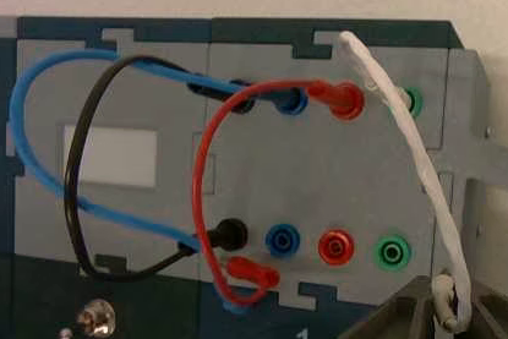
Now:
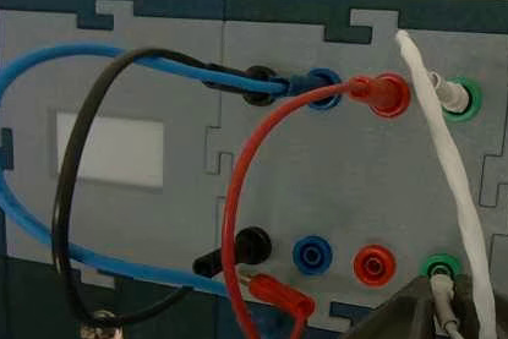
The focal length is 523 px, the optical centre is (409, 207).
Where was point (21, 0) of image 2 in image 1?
[38, 31]
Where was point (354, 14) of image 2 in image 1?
[317, 35]
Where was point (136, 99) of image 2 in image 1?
[133, 111]
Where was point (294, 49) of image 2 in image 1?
[267, 65]
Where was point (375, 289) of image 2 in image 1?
[337, 268]
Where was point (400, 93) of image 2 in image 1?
[356, 99]
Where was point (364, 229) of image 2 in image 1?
[327, 216]
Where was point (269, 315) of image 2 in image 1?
[245, 294]
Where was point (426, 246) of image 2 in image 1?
[380, 228]
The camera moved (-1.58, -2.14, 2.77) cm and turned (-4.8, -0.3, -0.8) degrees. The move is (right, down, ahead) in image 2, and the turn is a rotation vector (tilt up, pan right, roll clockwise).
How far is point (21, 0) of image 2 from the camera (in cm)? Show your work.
Match in image 1: (38, 31)
Lens distortion: too large to triangulate
Depth ≈ 19.6 cm
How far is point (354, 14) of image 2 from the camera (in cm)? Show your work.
Match in image 1: (317, 35)
Lens distortion: small
Corrected for the turn = (317, 35) rotated by (4.8, 0.3, 0.8) degrees = (320, -16)
Parallax in x = 320 - 354 = -34 px
Pixels from centre = 320 - 409 = -89 px
Depth = (focal length * move right - pixels from centre * move ahead) / parallax = (523 * (-1.58) - (-89) * 2.77) / (-34) = (-826.34 - (-246.53)) / (-34) = -579.81 / (-34) = 17.1 cm
